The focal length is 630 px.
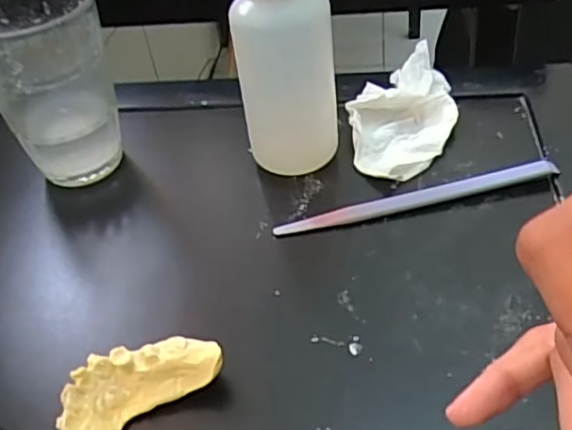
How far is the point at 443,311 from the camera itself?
0.850 feet

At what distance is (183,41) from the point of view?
0.45 m

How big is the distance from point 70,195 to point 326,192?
141mm

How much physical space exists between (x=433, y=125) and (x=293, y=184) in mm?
85

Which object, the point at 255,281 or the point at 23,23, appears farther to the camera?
the point at 23,23

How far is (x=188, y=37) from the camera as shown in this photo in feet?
1.46

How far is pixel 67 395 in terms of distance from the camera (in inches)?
8.80

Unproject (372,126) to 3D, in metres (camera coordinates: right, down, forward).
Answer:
(0.048, -0.049, 0.353)

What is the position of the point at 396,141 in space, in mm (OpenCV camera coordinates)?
(60, -40, 343)

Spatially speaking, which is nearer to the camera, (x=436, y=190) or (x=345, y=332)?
(x=345, y=332)

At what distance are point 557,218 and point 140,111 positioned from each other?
0.31m

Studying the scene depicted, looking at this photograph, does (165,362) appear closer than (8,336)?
Yes

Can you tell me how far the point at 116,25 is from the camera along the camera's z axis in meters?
0.44

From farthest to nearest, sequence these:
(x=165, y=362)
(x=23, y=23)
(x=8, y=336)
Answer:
(x=8, y=336) → (x=23, y=23) → (x=165, y=362)

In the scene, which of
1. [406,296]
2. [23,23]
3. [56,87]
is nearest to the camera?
[406,296]

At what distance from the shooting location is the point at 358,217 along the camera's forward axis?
302mm

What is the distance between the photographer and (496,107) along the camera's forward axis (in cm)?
36.3

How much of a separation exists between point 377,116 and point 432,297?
131 mm

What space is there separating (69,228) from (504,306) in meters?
0.23

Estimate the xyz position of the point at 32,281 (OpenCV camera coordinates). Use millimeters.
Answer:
(-172, 45, 429)

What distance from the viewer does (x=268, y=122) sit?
12.28 inches

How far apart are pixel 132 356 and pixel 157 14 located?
277mm

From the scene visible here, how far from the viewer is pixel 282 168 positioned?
330mm
